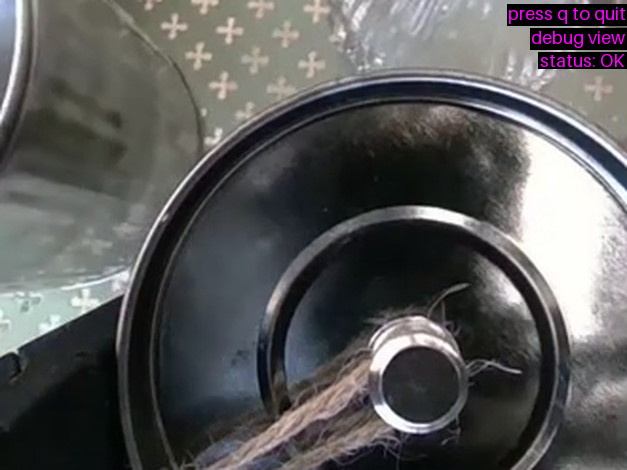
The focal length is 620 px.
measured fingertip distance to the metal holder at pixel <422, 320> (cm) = 3.1
